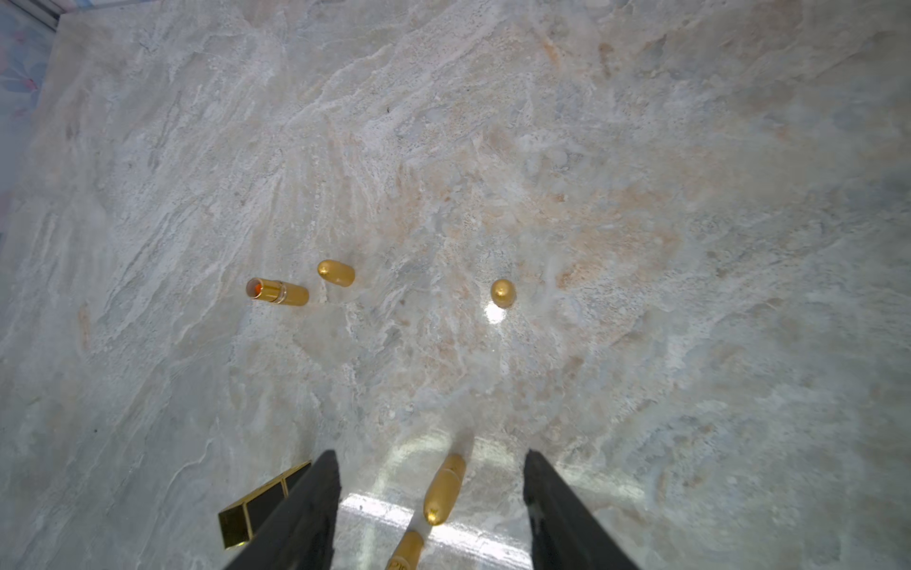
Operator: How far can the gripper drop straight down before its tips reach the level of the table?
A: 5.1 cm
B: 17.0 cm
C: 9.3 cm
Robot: B
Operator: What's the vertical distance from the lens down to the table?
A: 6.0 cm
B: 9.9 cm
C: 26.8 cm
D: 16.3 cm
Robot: C
